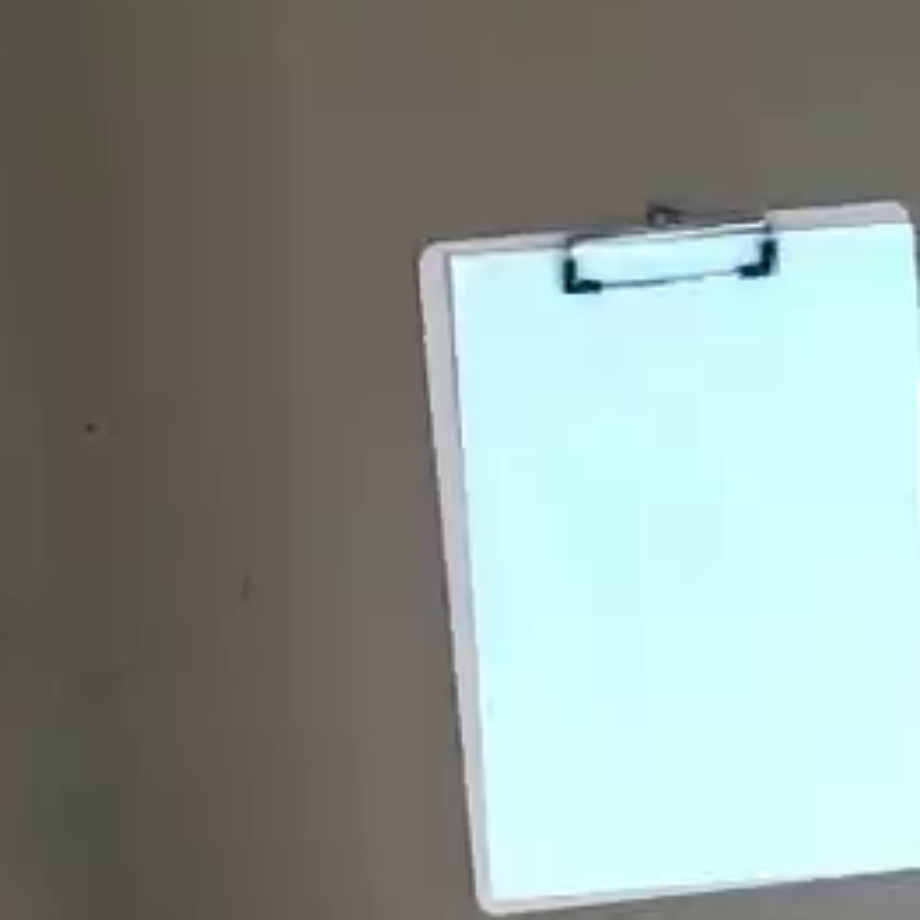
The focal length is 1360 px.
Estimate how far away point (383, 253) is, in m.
0.60
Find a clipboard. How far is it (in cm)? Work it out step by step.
Location: (694, 557)
Opposite edges: (664, 211), (723, 890)
Size in pixels = sqrt((723 - 664)^2 + (890 - 211)^2) = 682 px
Actual size: about 31.2 cm
Distance from the camera = focal length * actual size / size in pixels = 1360 * 31.2 / 682 = 62.2 cm
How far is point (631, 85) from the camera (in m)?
0.59
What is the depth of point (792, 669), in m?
0.62
